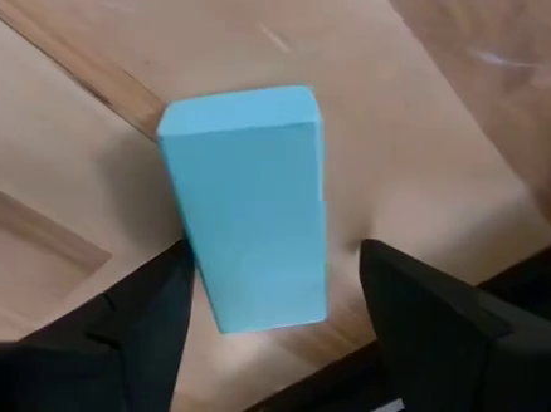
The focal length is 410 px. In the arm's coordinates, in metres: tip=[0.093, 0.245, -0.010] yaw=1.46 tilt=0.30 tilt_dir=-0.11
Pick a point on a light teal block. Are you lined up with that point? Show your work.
Light teal block: at (250, 205)
Going straight down, the gripper lands at: (283, 256)
Offset right in the picture ≈ -0.009 m
Offset up in the picture ≈ 0.026 m
Picture right, in the arm's axes = (cos(yaw), sin(yaw)) = (cos(1.46), sin(1.46)) = (0.111, 0.994)
Picture up, in the arm's axes = (-sin(yaw), cos(yaw)) = (-0.994, 0.111)
Move = offset right * picture right + offset up * picture up = -0.009 * (0.111, 0.994) + 0.026 * (-0.994, 0.111) = (-0.027, -0.006) m
Target = tip + move = (0.093, 0.245) + (-0.027, -0.006) = (0.066, 0.239) m
Distance to move = sqrt((-0.027)^2 + (-0.006)^2) = 0.028 m
Lined up (within 0.02 m)? 0.028 >= 0.02, so no
